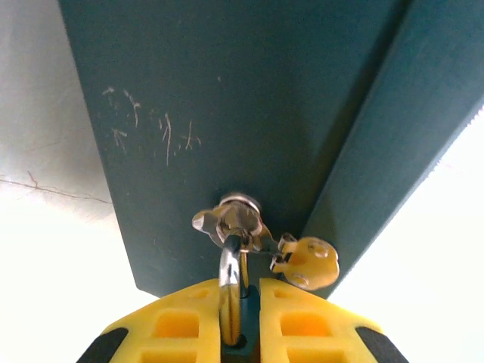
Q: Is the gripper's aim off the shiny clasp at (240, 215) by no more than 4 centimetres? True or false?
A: True
